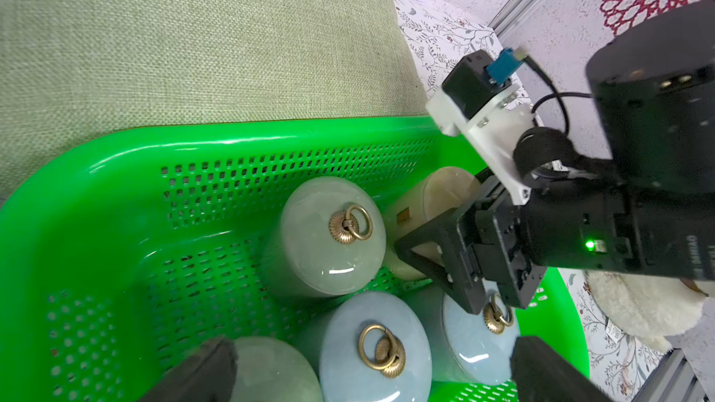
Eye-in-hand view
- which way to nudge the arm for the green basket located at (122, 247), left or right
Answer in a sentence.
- To line up with the green basket located at (122, 247), the gripper must shift left.
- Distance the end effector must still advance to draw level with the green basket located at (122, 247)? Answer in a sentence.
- Along where the gripper points, the separation between its tips and the green basket located at (122, 247) is 0.101 m.
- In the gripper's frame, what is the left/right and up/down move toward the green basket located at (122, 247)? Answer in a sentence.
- To center the green basket located at (122, 247) on the tool axis, the gripper moves 0.172 m left and 0.043 m down.
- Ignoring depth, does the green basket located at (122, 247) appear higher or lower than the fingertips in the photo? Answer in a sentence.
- In the photo, the green basket located at (122, 247) appears higher than the fingertips.
